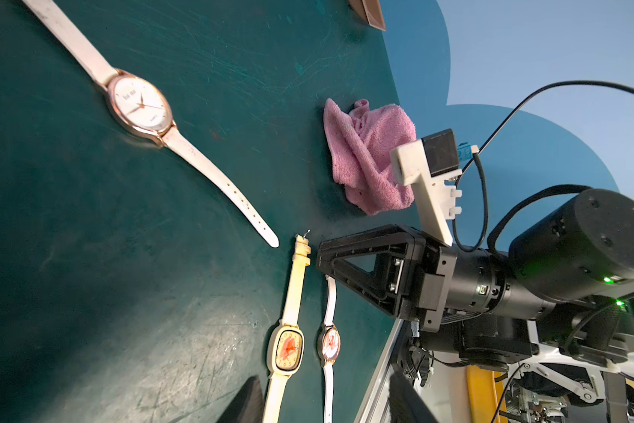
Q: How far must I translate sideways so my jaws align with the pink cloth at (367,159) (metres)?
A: right 0.045 metres
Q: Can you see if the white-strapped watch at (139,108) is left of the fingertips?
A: yep
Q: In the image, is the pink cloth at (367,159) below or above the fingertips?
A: above
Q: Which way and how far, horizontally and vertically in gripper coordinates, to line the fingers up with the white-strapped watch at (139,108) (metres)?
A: left 0.100 metres, then up 0.084 metres
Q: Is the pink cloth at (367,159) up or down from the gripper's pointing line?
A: up
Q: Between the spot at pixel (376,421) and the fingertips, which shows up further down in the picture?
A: the spot at pixel (376,421)
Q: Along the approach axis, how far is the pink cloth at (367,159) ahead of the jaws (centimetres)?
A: about 21.7 centimetres
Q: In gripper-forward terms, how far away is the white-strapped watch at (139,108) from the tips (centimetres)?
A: about 8.7 centimetres
